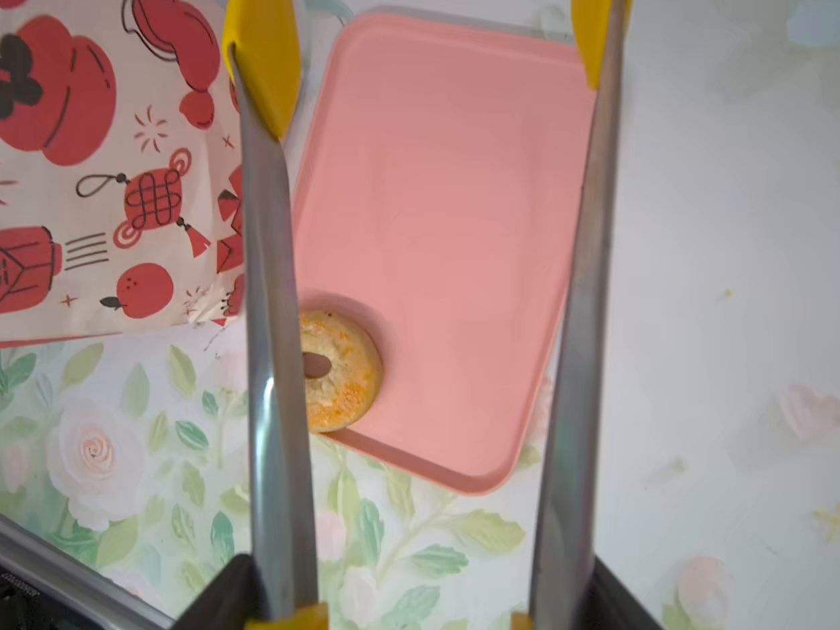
tool tip to the pink tray located at [444, 162] (inches) ... 11.4
